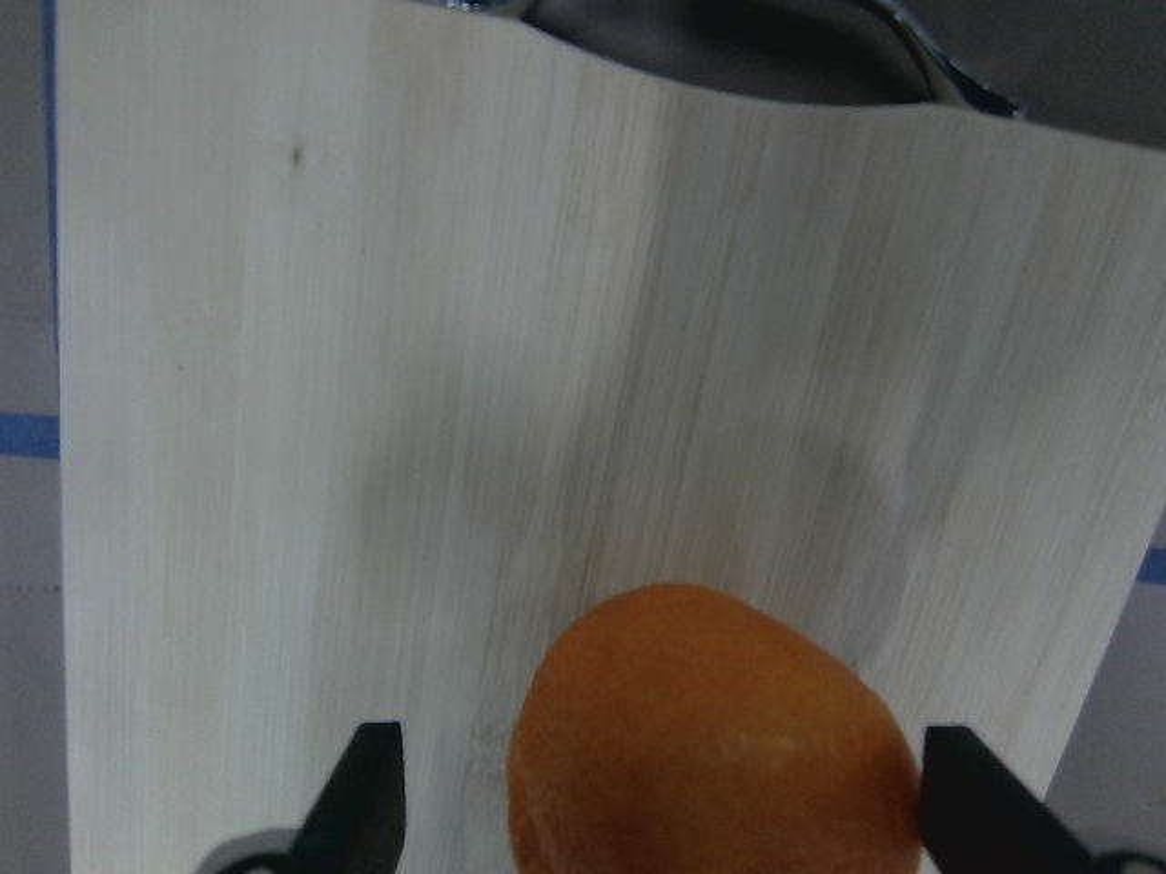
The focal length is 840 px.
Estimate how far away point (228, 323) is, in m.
0.168
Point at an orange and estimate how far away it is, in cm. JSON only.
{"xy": [695, 738], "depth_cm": 14.0}
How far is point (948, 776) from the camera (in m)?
0.133
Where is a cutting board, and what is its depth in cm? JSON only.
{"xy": [470, 328], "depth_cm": 17.1}
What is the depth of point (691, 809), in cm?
13.5
